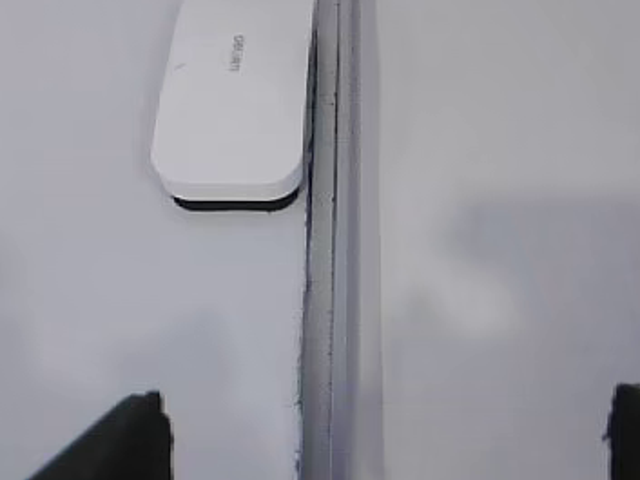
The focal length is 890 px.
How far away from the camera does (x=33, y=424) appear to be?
0.325 meters

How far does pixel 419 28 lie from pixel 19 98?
0.640 ft

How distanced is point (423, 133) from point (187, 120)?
0.108 metres

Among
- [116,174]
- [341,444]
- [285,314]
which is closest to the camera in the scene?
[341,444]

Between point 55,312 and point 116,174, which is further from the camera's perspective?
point 116,174

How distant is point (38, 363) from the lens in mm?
341

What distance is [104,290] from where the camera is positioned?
1.178 ft

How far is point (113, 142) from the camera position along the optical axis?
409 millimetres

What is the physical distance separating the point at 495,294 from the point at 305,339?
80mm

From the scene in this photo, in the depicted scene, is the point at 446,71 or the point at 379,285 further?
the point at 446,71

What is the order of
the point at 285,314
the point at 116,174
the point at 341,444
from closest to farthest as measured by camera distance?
the point at 341,444
the point at 285,314
the point at 116,174

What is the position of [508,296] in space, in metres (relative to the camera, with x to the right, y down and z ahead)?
(0.076, 0.023, 0.353)

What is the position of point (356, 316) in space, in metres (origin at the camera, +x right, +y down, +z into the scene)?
(0.014, 0.030, 0.350)

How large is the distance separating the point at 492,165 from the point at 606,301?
8.3 centimetres

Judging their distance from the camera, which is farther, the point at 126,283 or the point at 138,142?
the point at 138,142

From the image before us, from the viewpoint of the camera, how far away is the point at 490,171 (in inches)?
15.48

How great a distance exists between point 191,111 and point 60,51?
0.110 m

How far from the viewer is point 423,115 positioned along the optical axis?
416mm

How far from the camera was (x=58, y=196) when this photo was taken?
0.390 metres

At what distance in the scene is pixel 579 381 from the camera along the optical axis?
32.9 centimetres

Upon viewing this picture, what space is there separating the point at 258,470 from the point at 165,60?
21.9 centimetres

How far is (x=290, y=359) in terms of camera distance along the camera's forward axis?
0.330 meters

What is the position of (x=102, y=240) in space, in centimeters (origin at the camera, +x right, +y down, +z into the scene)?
(-8.8, 0.0, 37.4)
